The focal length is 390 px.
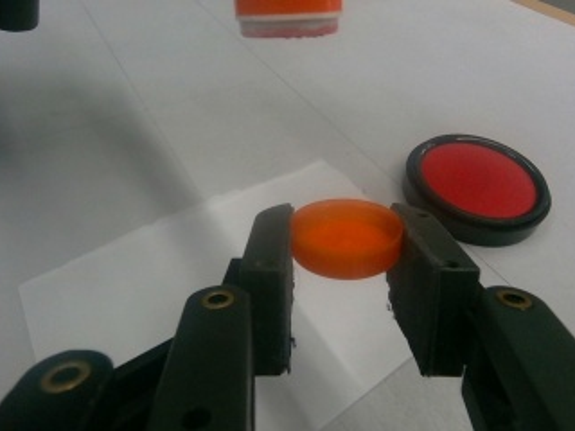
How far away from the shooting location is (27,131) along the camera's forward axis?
22.2 centimetres

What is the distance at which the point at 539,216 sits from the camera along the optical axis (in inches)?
6.61

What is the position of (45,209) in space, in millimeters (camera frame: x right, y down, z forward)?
(-110, -3, 184)

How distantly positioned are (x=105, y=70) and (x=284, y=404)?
245mm

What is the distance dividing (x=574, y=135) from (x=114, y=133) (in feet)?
0.90

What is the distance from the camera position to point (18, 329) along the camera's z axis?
14.5 centimetres

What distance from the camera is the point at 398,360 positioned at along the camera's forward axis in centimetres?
13.7

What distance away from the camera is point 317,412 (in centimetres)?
12.5

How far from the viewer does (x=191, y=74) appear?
0.27 m

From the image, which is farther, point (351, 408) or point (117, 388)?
point (351, 408)

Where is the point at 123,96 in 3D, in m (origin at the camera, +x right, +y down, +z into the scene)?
(-0.102, -0.075, 0.248)

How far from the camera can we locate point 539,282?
159 millimetres

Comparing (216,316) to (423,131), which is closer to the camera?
(216,316)

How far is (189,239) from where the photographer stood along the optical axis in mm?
172

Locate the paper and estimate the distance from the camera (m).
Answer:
[142,268], 0.162 m

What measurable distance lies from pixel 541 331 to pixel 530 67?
0.30m

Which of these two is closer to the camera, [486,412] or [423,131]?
[486,412]
